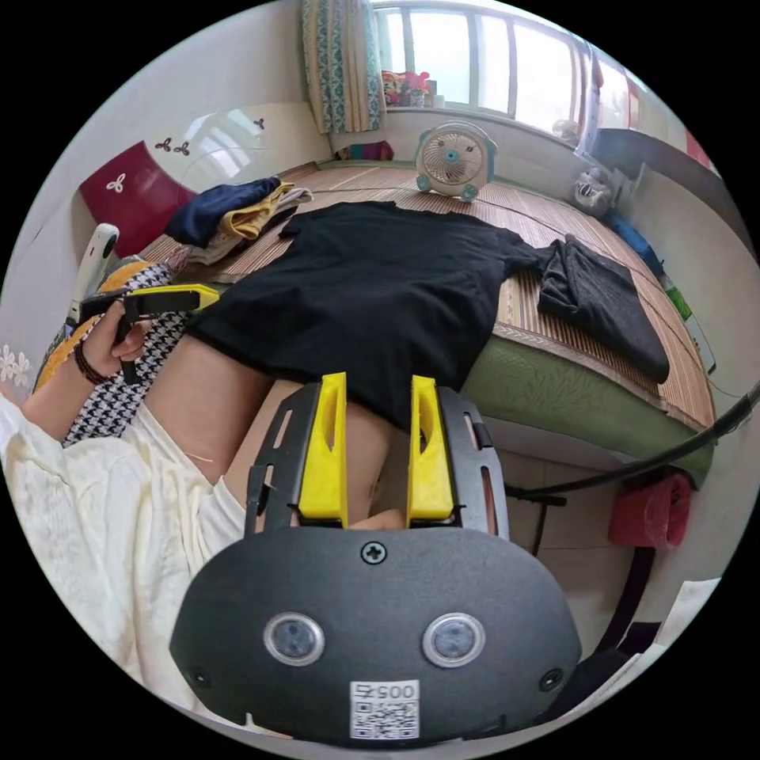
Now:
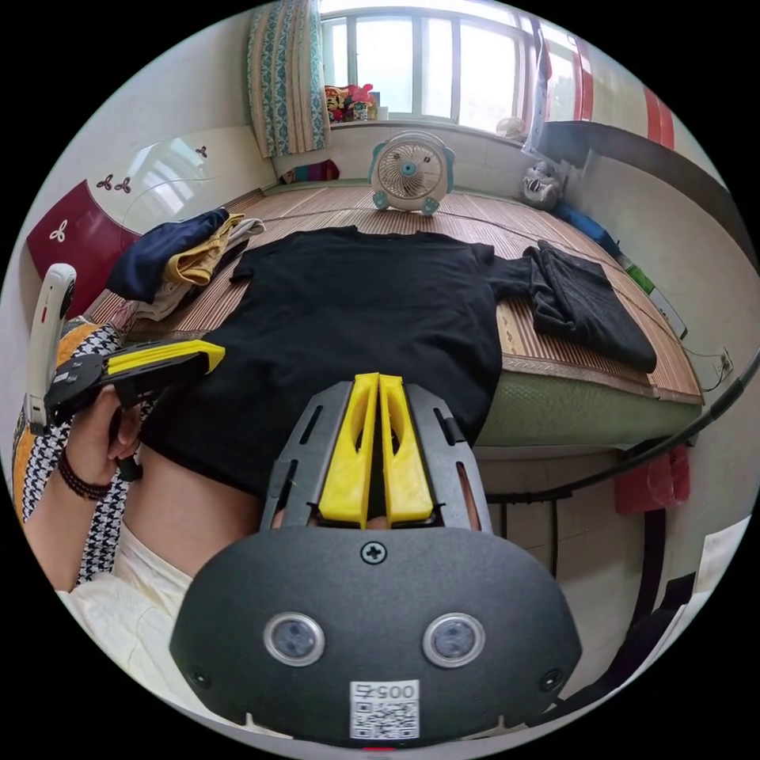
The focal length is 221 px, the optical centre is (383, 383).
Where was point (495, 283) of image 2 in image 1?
[509, 259]
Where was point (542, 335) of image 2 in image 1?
[544, 314]
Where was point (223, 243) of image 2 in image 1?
[273, 206]
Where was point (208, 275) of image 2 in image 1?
[257, 232]
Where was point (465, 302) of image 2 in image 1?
[475, 270]
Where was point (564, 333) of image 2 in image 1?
[565, 315]
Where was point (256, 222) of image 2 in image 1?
[305, 191]
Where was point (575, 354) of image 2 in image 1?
[575, 338]
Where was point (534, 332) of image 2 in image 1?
[537, 310]
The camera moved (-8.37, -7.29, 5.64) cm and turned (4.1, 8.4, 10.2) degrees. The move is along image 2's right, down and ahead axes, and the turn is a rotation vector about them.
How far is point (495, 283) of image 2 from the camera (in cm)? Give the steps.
Match in image 1: (509, 259)
Lens distortion: too large to triangulate
Estimated depth ≈ 47.4 cm
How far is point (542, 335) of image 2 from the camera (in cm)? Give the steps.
Match in image 1: (544, 314)
Lens distortion: too large to triangulate
Estimated depth ≈ 41.1 cm
